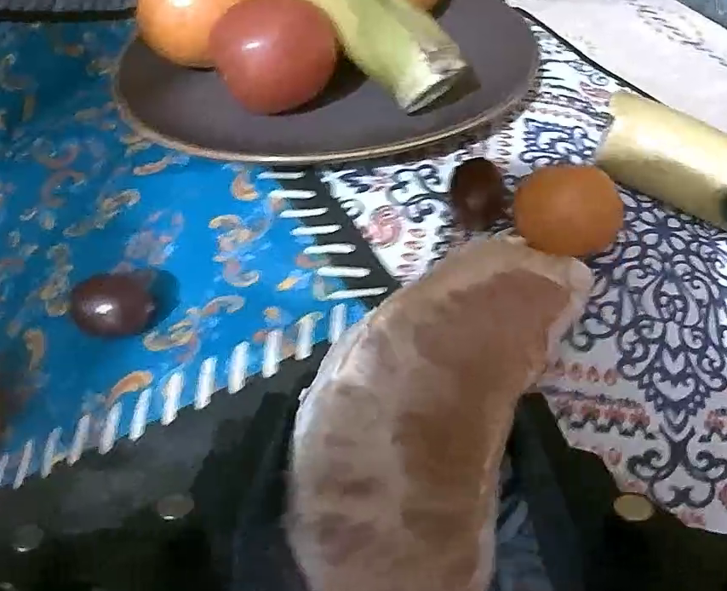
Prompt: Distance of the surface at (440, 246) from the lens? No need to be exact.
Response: Estimated at 17 cm.

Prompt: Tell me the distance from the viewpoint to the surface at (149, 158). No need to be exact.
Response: I'd estimate 19 cm.

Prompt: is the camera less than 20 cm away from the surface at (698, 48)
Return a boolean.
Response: false

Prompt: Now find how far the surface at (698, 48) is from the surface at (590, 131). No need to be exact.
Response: Around 16 cm, point to point.

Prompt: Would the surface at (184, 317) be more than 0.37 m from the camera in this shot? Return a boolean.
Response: false

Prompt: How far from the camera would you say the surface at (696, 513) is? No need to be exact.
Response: Estimated at 10 cm.

